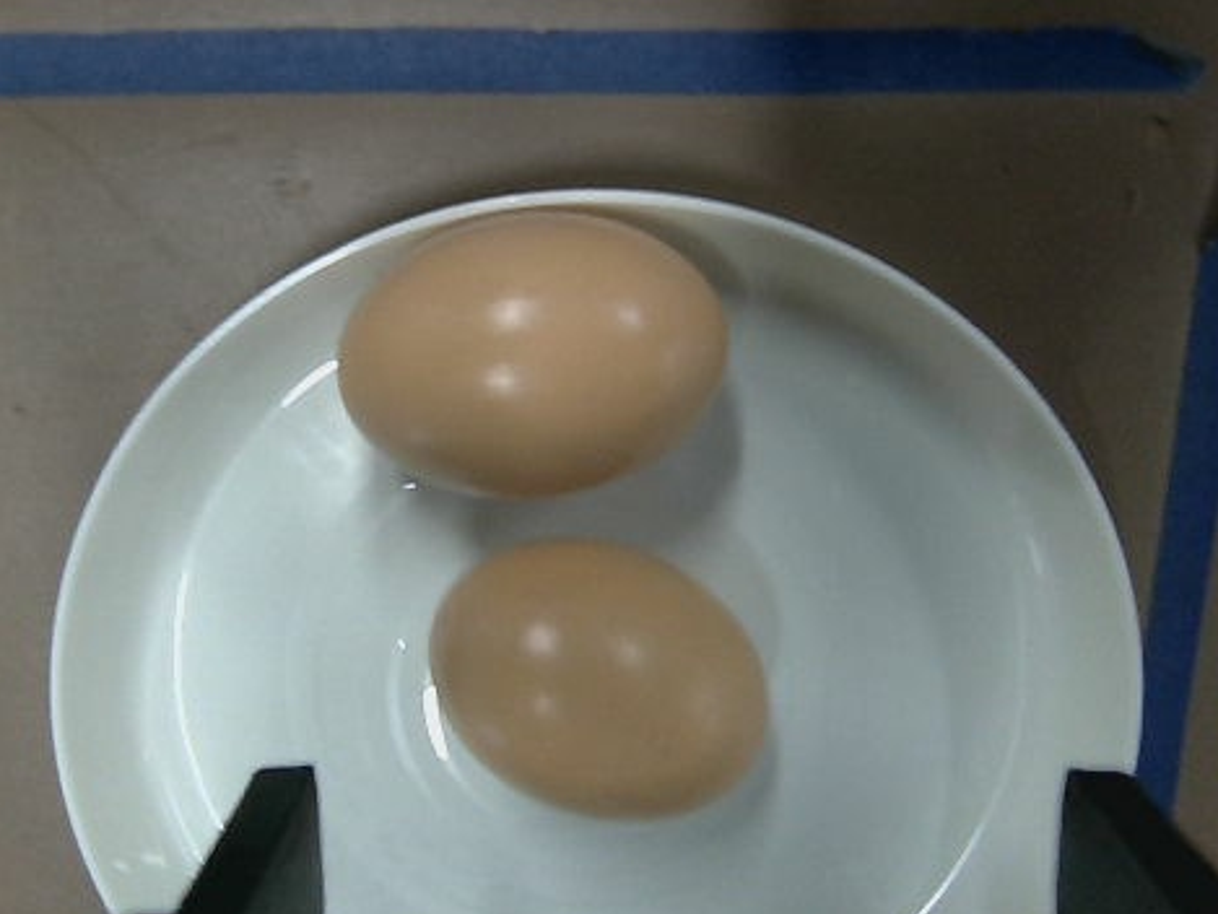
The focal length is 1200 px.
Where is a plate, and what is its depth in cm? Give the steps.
Pixel: (946, 562)
Opposite edges: (58, 610), (1136, 610)
Span in pixels = 1136 - 58 = 1078 px
True span ≈ 17.6 cm
Depth = focal length * true span / span in pixels = 1200 * 17.6 / 1078 = 19.6 cm
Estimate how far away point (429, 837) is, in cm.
22.6
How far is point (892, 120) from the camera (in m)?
0.19
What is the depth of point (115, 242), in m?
0.20
